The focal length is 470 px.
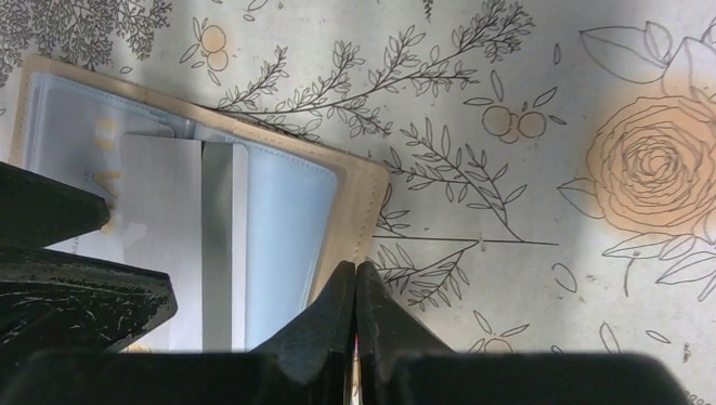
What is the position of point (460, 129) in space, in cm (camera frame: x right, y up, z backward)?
(3.3, 2.4, -15.2)

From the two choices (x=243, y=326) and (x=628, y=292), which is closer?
(x=628, y=292)

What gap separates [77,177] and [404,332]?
0.548 ft

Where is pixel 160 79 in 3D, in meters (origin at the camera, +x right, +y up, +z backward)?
(-0.076, 0.047, -0.181)

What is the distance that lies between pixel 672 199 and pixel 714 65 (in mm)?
39

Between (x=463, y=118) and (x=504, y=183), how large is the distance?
0.081 feet

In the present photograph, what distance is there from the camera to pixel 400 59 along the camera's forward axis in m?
0.154

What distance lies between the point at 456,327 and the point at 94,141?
0.522 ft

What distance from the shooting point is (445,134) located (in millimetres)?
153

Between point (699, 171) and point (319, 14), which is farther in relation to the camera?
point (319, 14)

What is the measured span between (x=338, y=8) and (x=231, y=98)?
0.166 ft

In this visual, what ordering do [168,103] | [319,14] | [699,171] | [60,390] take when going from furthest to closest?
[168,103] → [319,14] → [699,171] → [60,390]

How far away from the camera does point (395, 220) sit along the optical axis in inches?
6.38

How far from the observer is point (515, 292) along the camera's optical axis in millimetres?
154

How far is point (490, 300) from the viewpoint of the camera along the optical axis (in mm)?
157

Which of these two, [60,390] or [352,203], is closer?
[60,390]

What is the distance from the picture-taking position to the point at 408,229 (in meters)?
0.161

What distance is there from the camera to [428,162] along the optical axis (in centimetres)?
15.6

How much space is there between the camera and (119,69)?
0.608ft

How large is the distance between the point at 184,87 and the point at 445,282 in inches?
4.75

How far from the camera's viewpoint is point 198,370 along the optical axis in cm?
3.3

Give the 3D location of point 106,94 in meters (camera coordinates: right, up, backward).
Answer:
(-0.101, 0.043, -0.188)

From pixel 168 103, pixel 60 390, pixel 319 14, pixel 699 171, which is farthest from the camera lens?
pixel 168 103
